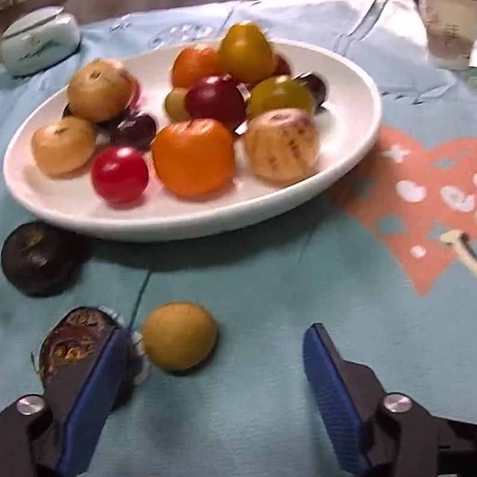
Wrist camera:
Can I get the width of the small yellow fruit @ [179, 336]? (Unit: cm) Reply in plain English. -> Close to 2.9 centimeters.
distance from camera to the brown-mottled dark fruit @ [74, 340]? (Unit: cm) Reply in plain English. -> Maybe 13.0 centimeters.
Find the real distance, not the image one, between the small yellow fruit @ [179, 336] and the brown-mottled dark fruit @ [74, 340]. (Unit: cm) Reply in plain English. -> I get 4.1 centimeters.
